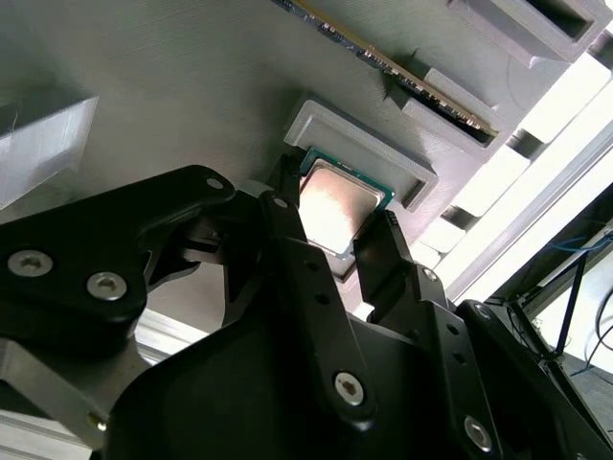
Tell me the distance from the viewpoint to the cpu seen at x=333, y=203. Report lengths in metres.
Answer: Measured from the camera, the cpu seen at x=333, y=203 is 0.15 m away.
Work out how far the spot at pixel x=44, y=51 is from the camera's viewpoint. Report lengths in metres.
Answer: The camera sees the spot at pixel x=44, y=51 at a depth of 0.13 m.
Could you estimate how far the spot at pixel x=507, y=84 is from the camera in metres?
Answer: The distance between the lens and the spot at pixel x=507, y=84 is 0.13 m.
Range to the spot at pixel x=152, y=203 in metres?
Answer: The camera is separated from the spot at pixel x=152, y=203 by 0.09 m.
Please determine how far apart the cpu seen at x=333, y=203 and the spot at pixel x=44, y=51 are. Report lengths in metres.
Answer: The distance separating the cpu seen at x=333, y=203 and the spot at pixel x=44, y=51 is roughly 0.12 m.
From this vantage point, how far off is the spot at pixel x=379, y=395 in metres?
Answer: Along the camera's viewing axis, the spot at pixel x=379, y=395 is 0.07 m out.
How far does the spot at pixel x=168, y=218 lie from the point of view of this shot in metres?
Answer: The z-distance from the camera to the spot at pixel x=168, y=218 is 0.09 m.
